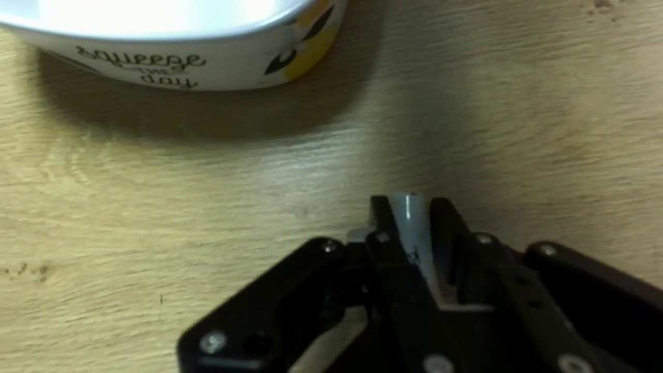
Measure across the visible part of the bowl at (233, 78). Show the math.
Physical span ≈ 12.1 cm
Edges: (34, 45), (330, 45)
Span in pixels = 330 - 34 = 296 px
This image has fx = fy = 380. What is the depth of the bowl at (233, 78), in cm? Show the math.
Distance = focal length × physical span / span in pixels = 380 × 12.1 / 296 = 15.5 cm
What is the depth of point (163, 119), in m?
0.192
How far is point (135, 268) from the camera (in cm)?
18.2
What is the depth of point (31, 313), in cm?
18.1
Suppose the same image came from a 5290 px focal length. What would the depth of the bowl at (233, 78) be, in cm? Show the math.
Distance = focal length × physical span / span in pixels = 5290 × 12.1 / 296 = 216.2 cm
